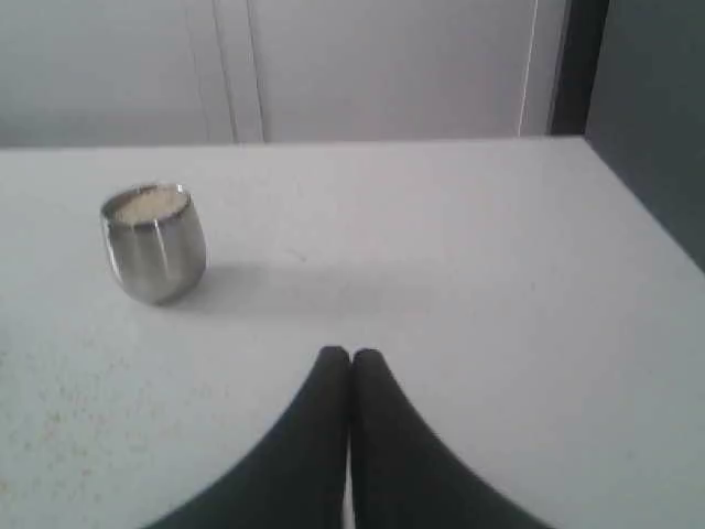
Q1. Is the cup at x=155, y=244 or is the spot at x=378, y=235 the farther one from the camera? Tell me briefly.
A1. Probably the spot at x=378, y=235.

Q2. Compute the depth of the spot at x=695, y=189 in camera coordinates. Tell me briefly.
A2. Maybe 55.1cm.

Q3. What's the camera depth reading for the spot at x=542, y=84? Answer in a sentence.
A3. The depth is 109.4cm.

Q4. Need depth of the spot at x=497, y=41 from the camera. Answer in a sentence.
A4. I'd say 109.7cm.

